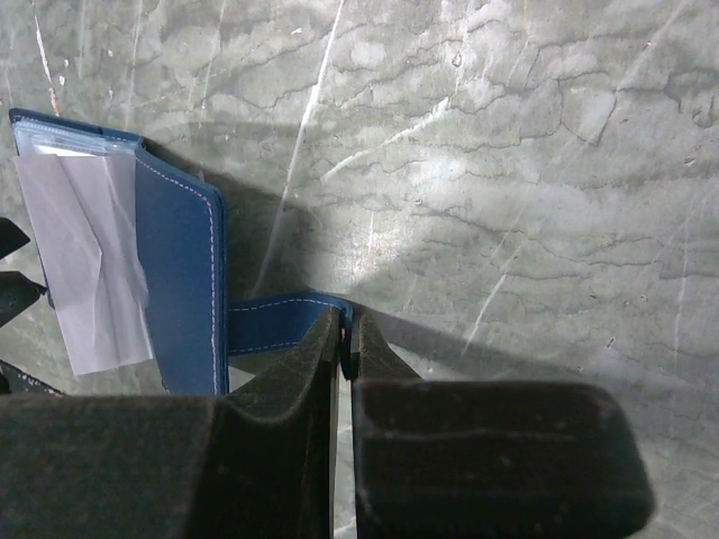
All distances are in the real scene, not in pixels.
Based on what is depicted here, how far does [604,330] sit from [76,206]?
0.613 ft

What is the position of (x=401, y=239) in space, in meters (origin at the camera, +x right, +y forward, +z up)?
(0.010, 0.136, 0.008)

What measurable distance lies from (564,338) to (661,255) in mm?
33

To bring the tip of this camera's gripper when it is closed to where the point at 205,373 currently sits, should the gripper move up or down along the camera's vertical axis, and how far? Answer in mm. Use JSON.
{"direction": "down", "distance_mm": 19}

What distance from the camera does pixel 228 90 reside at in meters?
0.147

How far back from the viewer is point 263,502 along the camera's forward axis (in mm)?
46

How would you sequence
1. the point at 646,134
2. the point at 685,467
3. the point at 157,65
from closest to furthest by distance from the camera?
the point at 646,134, the point at 685,467, the point at 157,65

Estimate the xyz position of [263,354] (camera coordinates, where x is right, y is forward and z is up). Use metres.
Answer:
(-0.044, 0.184, -0.037)

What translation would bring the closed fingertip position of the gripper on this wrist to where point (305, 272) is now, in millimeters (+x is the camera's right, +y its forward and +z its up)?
(-19, 9, 15)

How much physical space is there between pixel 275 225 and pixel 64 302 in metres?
0.101

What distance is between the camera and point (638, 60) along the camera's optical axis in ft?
0.311

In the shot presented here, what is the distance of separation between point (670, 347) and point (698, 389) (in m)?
0.013

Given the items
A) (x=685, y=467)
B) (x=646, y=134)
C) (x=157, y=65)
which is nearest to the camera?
(x=646, y=134)

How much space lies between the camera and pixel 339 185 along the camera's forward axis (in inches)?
5.50

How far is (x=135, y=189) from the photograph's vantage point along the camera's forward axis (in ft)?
0.548

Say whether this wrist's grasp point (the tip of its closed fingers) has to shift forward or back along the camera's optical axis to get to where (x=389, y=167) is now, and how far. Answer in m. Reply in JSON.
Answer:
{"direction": "back", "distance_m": 0.020}

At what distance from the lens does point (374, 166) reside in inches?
5.19

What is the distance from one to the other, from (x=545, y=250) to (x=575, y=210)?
13mm

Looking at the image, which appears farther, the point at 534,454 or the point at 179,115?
the point at 179,115

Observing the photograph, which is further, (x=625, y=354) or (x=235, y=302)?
(x=235, y=302)

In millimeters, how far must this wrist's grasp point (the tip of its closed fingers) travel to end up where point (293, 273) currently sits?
30

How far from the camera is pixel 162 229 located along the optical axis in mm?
150

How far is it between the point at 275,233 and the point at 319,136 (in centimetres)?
4.0

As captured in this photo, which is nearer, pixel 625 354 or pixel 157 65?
pixel 625 354

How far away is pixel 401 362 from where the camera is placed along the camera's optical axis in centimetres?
9.7

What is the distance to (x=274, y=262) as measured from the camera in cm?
16.3

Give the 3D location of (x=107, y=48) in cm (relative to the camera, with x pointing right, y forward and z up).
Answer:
(-9.9, 16.6, 8.2)
